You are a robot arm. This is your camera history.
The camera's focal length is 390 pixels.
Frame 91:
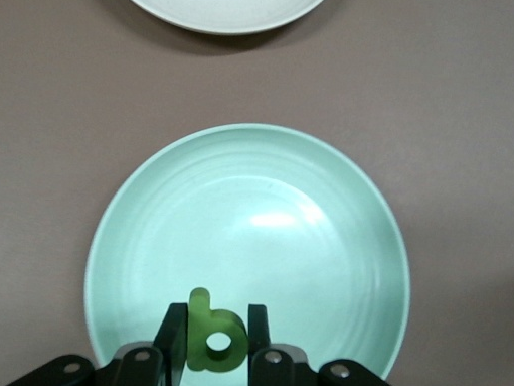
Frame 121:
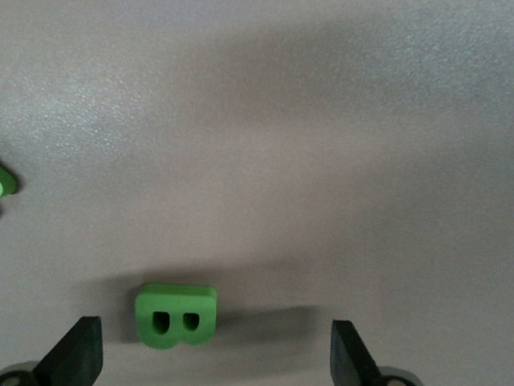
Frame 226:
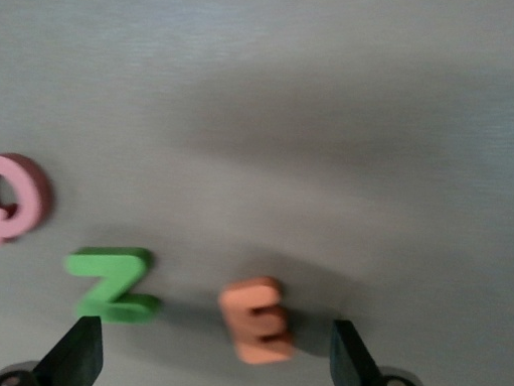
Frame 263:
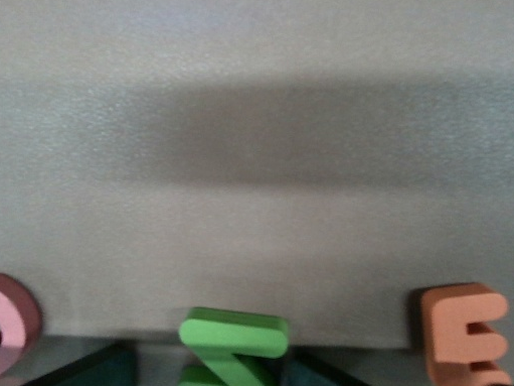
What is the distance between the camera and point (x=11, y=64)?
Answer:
It's roughly 0.108 m from the lens.
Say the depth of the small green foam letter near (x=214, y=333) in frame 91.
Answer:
0.144 m from the camera.
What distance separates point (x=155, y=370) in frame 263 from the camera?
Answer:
The depth is 0.123 m.
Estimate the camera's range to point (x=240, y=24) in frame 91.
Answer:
Its depth is about 0.272 m.
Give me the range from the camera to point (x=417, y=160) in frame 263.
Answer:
It's roughly 0.109 m from the lens.
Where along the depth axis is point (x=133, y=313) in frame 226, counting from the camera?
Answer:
Roughly 0.149 m from the viewpoint.
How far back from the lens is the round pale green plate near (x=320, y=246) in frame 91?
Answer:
Roughly 0.263 m.
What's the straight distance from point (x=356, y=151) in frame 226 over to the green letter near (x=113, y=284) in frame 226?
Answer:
0.101 m
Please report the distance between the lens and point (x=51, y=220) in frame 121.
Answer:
0.146 m or so.
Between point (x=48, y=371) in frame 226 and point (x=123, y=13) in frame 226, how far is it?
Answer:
Just about 0.114 m.
